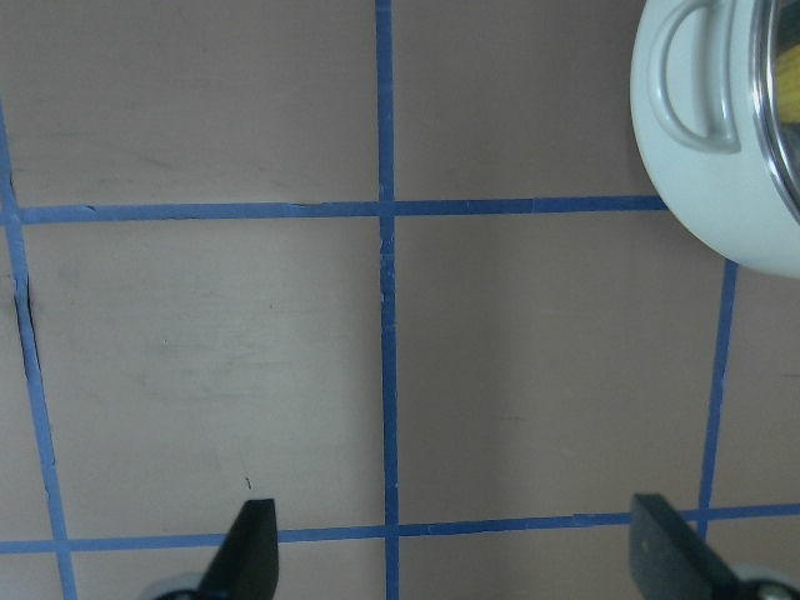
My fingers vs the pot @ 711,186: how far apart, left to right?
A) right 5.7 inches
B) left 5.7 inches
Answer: A) right 5.7 inches
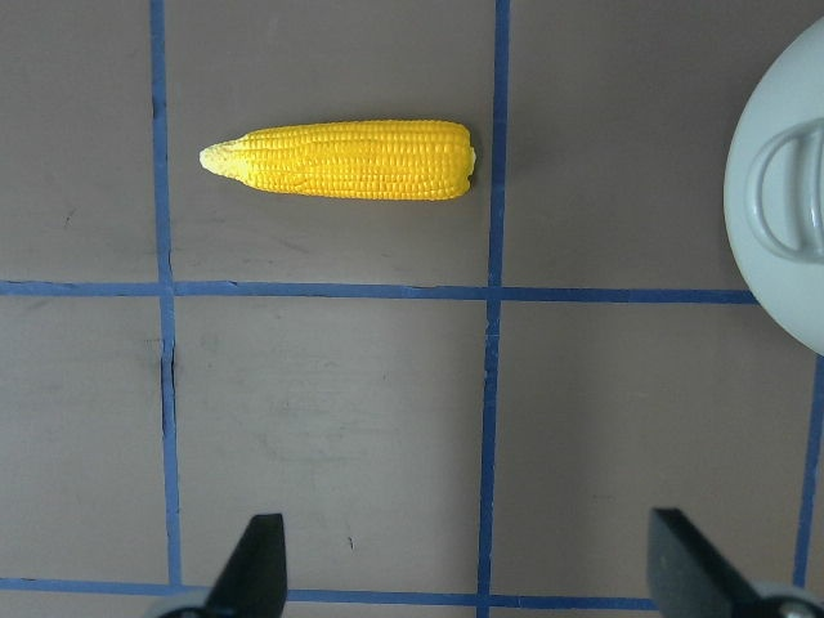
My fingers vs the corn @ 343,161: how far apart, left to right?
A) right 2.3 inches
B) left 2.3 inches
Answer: B) left 2.3 inches
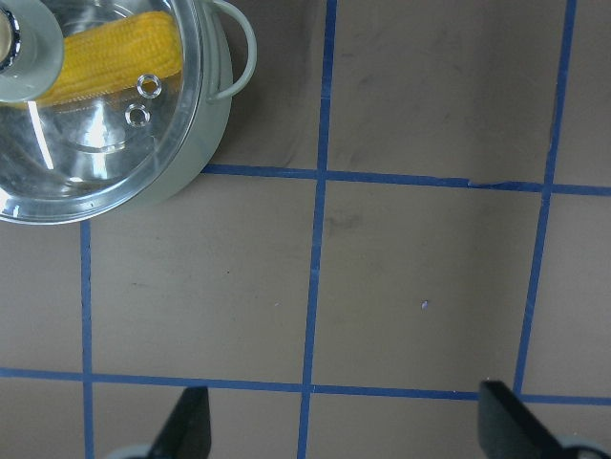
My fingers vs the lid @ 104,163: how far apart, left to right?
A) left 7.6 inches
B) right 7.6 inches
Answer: A) left 7.6 inches
